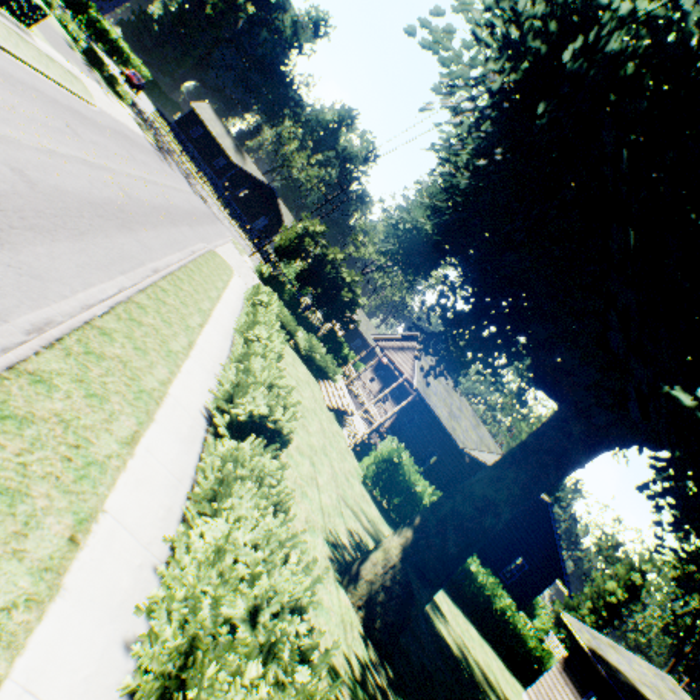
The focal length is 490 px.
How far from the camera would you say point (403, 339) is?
31.8 metres

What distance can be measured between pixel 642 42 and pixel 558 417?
853cm

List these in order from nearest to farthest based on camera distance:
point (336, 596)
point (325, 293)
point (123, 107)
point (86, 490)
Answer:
point (86, 490)
point (336, 596)
point (123, 107)
point (325, 293)

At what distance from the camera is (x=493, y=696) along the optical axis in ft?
59.5

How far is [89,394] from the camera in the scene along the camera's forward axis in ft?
25.4

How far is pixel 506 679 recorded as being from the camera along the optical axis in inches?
870

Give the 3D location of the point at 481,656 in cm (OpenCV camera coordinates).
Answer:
(543, 1212, 2075)

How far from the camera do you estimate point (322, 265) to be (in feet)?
144

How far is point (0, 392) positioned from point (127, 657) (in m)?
3.18

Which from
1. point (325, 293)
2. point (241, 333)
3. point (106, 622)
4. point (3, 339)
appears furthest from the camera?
point (325, 293)

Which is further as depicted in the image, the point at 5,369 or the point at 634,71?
the point at 634,71

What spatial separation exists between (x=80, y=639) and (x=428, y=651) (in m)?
12.2

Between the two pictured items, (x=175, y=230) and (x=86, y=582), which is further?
(x=175, y=230)

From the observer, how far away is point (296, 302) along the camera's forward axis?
1735 inches

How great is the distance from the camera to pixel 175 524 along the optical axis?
7550 mm

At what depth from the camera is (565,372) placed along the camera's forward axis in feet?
45.3

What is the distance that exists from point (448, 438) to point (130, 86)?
55.0 metres

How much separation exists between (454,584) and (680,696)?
10.7 meters

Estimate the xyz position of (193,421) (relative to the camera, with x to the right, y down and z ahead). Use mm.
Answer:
(-3039, 1355, 10405)

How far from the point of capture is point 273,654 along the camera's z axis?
5463mm

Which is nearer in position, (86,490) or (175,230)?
(86,490)

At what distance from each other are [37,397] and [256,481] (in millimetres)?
3501

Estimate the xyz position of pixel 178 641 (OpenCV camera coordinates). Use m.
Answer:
(-1.51, 2.59, 4.98)
